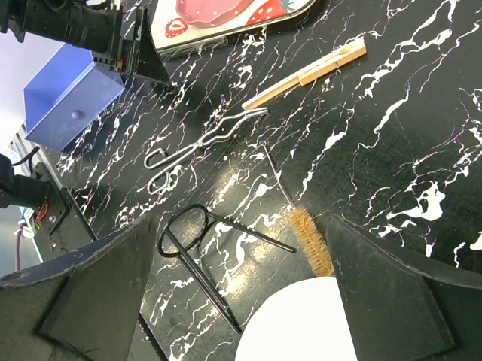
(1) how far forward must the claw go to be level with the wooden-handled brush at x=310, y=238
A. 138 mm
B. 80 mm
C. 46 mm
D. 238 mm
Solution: B
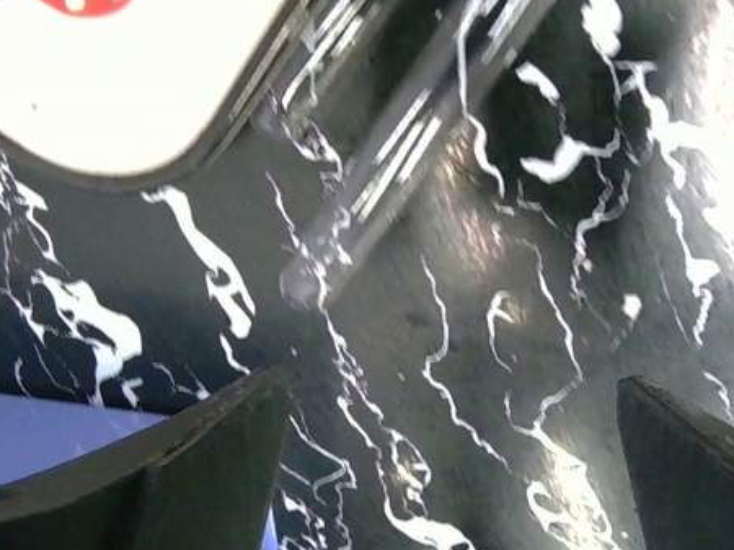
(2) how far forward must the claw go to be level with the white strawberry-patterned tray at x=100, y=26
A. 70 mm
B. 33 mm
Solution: A
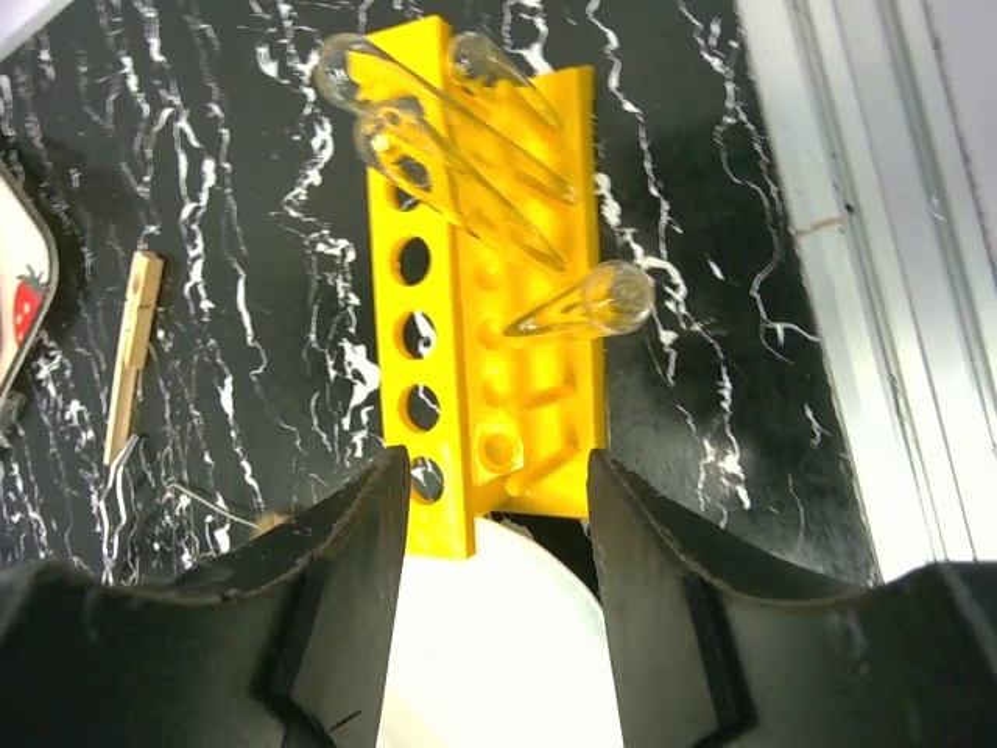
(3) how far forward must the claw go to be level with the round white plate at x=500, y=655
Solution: 23 mm
